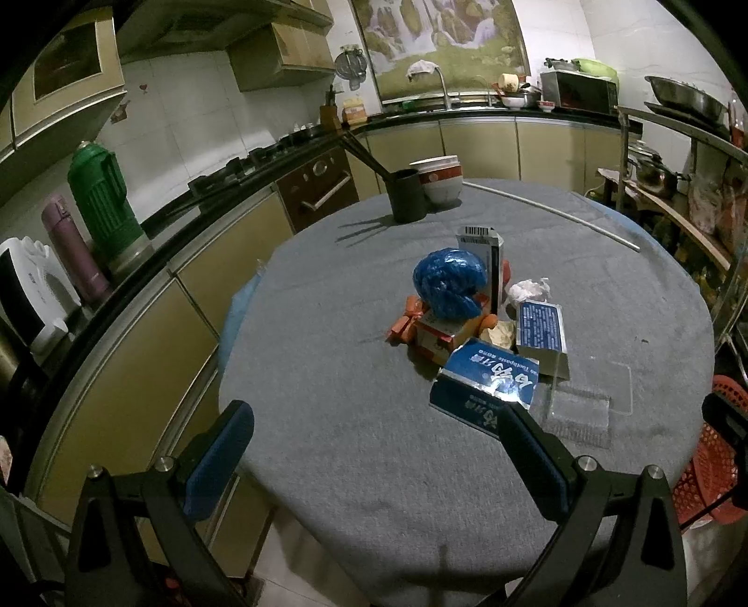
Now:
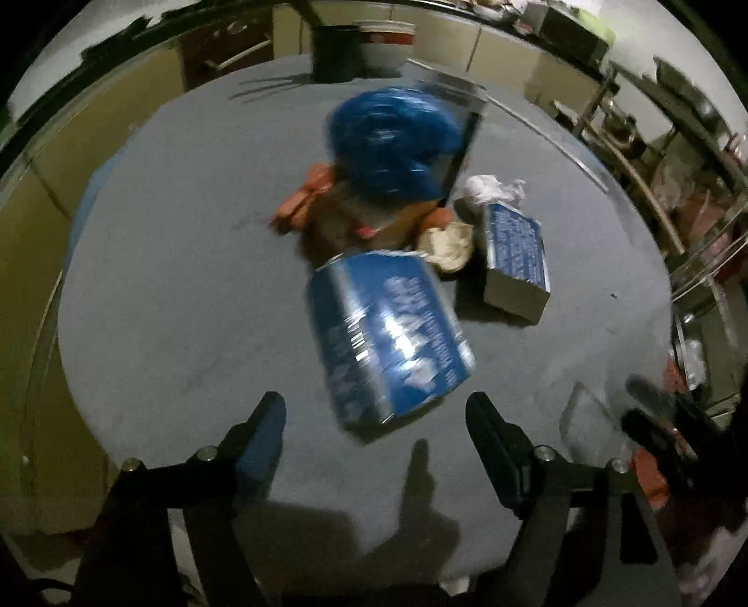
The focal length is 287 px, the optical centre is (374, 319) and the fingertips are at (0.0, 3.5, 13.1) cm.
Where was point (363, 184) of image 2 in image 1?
[439, 312]
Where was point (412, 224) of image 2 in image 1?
[474, 329]
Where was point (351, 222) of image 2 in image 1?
[438, 335]
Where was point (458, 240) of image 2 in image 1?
[507, 333]
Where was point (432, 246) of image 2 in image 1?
[491, 340]
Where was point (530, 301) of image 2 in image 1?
[553, 362]
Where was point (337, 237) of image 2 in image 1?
[433, 345]
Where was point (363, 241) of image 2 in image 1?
[448, 344]
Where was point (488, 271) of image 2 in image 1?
[518, 348]
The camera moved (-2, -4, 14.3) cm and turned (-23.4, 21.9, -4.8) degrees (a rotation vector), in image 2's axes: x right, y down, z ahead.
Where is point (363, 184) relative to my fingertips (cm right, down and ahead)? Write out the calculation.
Match in image 1: (439, 312)
Lens distortion: too large to triangulate
Estimated depth ≈ 13.8 cm
Right of the camera ≈ -0.6 cm
Down from the camera ≈ -7.1 cm
Offset = (right, down, depth) - fingertips = (-0.6, -7.1, 13.8) - (0.0, 3.5, 13.1) = (-0.6, -10.6, 0.7) cm
Is that point where the fingertips would close? no
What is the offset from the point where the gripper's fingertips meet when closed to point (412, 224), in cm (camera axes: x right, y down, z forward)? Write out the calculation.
Match in image 1: (474, 329)
Lens distortion: too large to triangulate
Estimated depth ≈ 16.8 cm
Right of the camera ≈ 2.4 cm
Down from the camera ≈ -5.8 cm
Offset = (right, down, depth) - fingertips = (2.4, -5.8, 16.8) - (0.0, 3.5, 13.1) = (2.4, -9.3, 3.7) cm
Is that point where the fingertips would close? no
